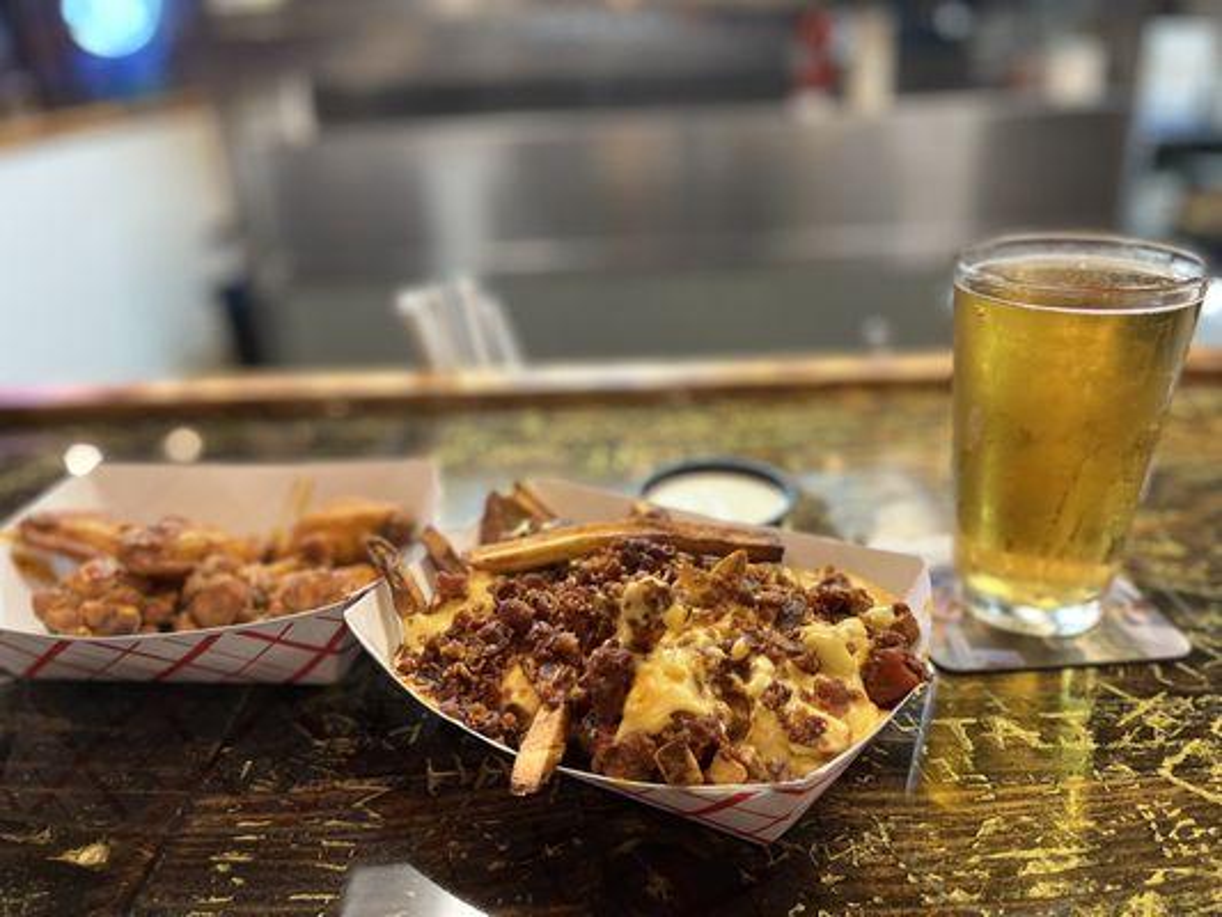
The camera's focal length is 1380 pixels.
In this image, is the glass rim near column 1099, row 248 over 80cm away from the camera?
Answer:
No
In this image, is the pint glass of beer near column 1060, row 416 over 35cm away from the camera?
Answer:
Yes
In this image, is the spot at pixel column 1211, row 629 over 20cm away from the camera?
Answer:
Yes
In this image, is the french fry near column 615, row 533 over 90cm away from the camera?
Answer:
No
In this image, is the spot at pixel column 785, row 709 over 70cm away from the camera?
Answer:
No
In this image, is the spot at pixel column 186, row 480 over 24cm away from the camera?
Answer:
Yes
